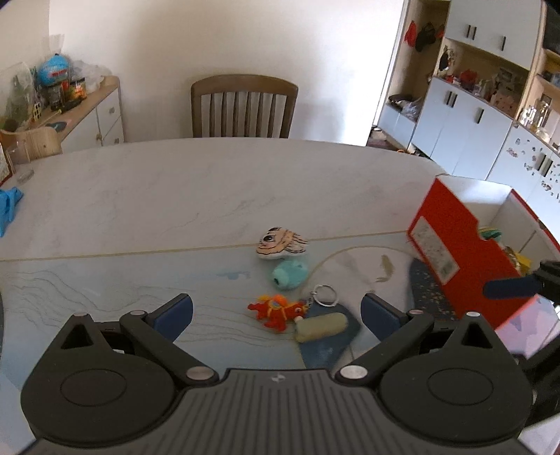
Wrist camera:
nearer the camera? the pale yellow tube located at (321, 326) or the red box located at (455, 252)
Going with the pale yellow tube.
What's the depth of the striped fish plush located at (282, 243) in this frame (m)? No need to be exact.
About 0.29 m.
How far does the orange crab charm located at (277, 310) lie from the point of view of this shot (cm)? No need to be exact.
24 cm from the camera.
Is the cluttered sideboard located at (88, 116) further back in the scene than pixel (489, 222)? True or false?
true
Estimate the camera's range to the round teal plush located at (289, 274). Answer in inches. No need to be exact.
Somewhere near 11 in.
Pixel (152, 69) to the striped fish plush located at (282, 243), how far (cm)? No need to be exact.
Roughly 103 cm in a straight line.
